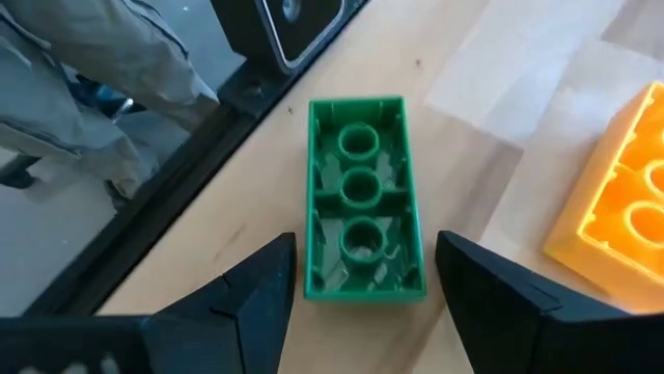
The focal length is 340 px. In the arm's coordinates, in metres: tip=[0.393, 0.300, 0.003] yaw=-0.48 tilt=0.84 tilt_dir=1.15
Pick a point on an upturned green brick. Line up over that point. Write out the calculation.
Upturned green brick: at (362, 216)
Where the gripper would land: (370, 245)
Gap right in the picture ≈ -0.002 m
Gap up in the picture ≈ 0.007 m
Picture right, in the arm's axes = (cos(yaw), sin(yaw)) = (cos(-0.48), sin(-0.48)) = (0.887, -0.462)
Picture up, in the arm's axes = (-sin(yaw), cos(yaw)) = (0.462, 0.887)
Move = gap right × picture right + gap up × picture up = -0.002 × (0.887, -0.462) + 0.007 × (0.462, 0.887) = (0.001, 0.007) m
Target = tip + move = (0.393, 0.300) + (0.001, 0.007) = (0.394, 0.307) m
Length of the move = √(0.001² + 0.007²) = 0.007 m
Lined up to begin with (within 0.02 m)? 0.007 < 0.02, so yes
